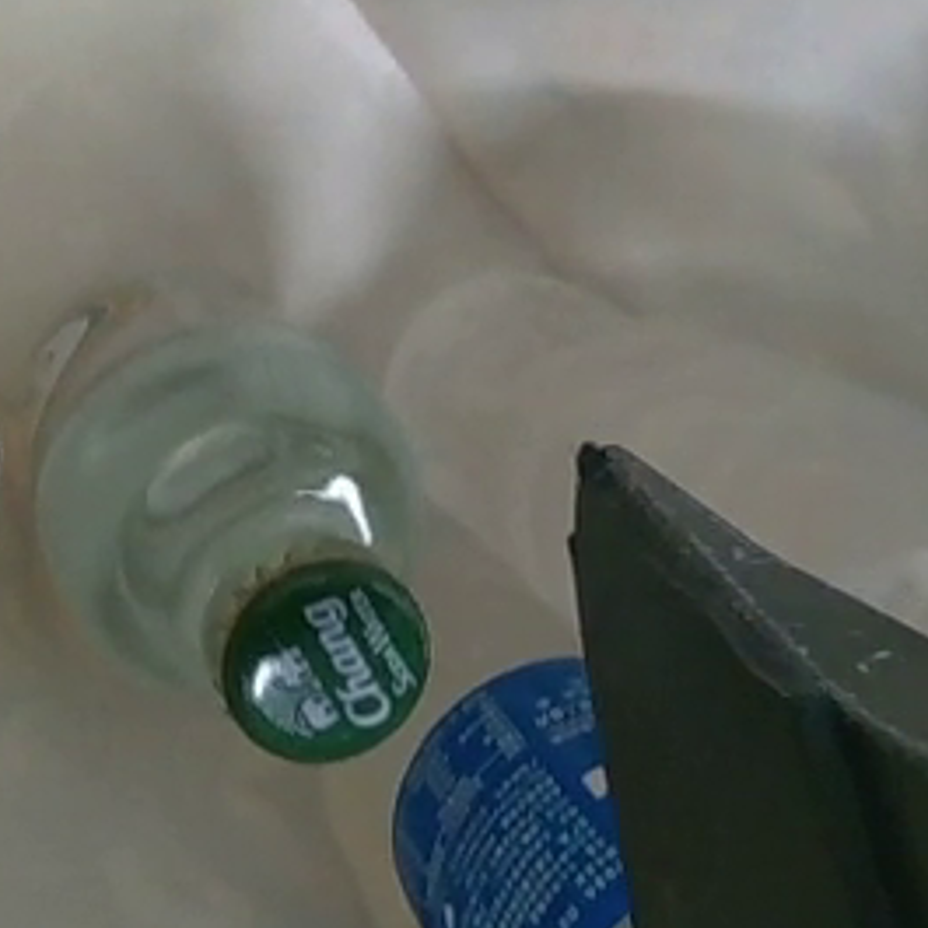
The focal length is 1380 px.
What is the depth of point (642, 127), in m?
0.271
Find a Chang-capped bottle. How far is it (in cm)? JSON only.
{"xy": [225, 478], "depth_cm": 19.5}
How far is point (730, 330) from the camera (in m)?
0.264
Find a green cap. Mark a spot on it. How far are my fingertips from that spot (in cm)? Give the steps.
Where the fingertips would meet: pixel (280, 466), depth ~ 14.9 cm
Green cap: pixel (327, 653), depth ~ 17.0 cm
Forward = object depth - fingertip depth = 17.0 - 14.9 = 2.1 cm
Right of the fingertips ~ 0.5 cm
Down from the fingertips ~ 2.6 cm
Total distance = sqrt(forward**2 + right**2 + down**2) = sqrt(2.1**2 + 0.5**2 + 2.6**2) = 3.4 cm
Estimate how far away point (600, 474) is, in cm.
13.6
